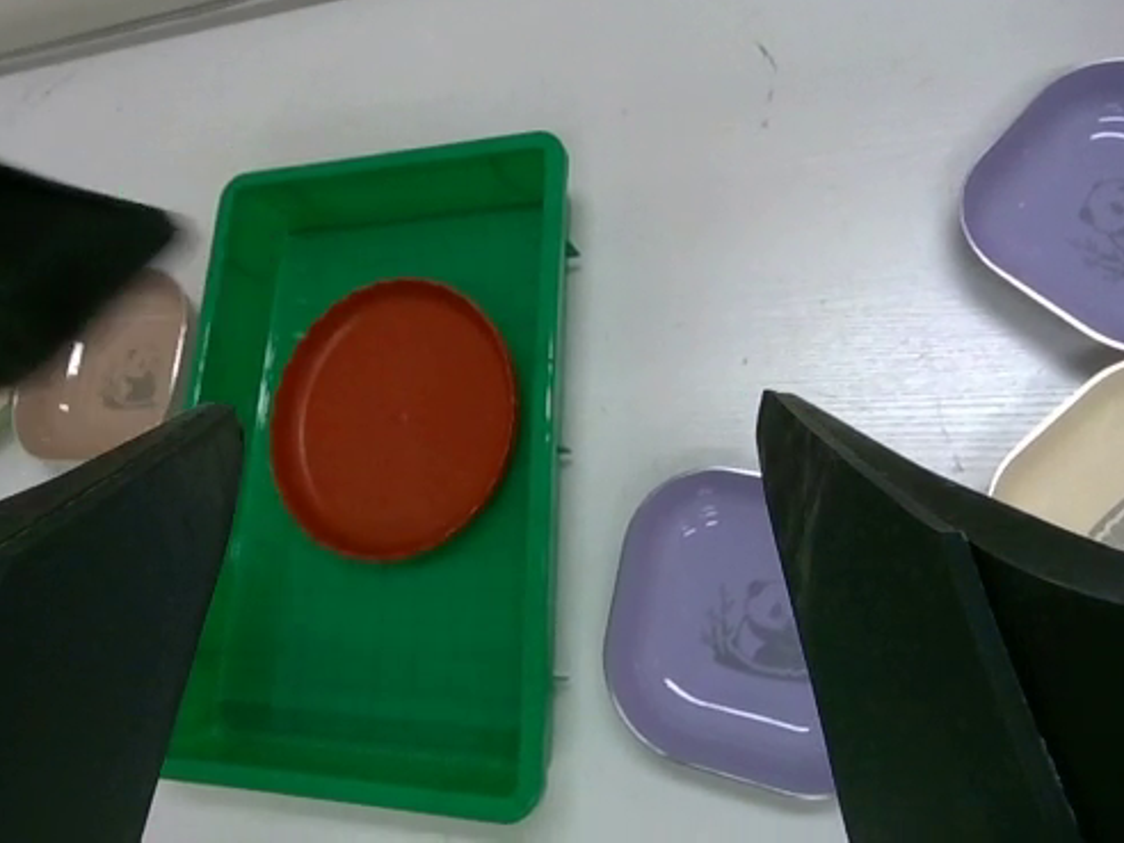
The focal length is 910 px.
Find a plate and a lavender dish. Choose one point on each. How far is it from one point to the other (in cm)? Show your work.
Plate: pixel (704, 661), depth ≈ 46.5 cm
Lavender dish: pixel (1106, 204), depth ≈ 47.6 cm
Offset in the image plane ≈ 32.2 cm
Depth offset = 47.6 - 46.5 = 1.1 cm
Total distance = √(offset in the image plane² + depth offset²) = √(32.2² + 1.1²) = 32.2 cm
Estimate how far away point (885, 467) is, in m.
0.11
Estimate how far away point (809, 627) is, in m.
0.12
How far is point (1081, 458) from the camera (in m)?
0.44
